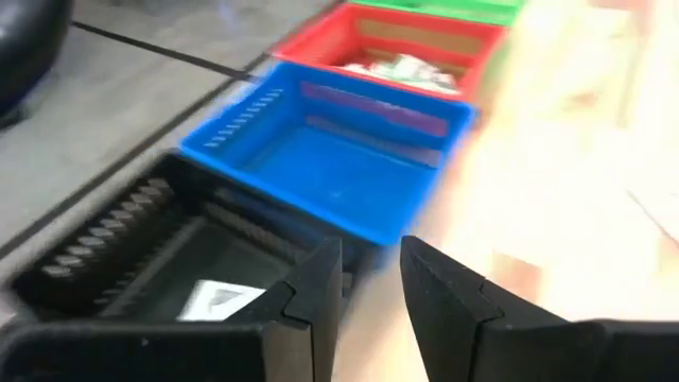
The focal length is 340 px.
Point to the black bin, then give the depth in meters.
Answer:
(126, 264), 0.209 meters

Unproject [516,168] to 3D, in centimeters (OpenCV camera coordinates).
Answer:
(12.5, -1.9, 24.6)

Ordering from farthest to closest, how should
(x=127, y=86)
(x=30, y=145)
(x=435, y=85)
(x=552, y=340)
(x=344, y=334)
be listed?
1. (x=127, y=86)
2. (x=30, y=145)
3. (x=435, y=85)
4. (x=344, y=334)
5. (x=552, y=340)

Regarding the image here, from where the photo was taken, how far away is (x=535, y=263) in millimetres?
198

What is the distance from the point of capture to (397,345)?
17.8cm

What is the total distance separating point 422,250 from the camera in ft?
0.307

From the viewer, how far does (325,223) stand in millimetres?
167

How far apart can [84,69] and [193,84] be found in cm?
97.7

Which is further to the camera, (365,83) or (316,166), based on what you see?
(316,166)

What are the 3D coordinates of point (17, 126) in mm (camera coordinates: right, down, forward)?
(-1911, -398, 2004)

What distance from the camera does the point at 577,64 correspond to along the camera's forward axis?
319 millimetres

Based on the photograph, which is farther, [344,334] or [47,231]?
[47,231]

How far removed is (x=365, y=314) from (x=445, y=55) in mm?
234

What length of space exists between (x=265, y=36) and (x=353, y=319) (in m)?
2.568

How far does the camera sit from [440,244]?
213 millimetres

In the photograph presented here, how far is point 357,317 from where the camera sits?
18.9 cm

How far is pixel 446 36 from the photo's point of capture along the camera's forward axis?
0.294 meters

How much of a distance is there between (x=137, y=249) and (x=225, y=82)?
2066mm
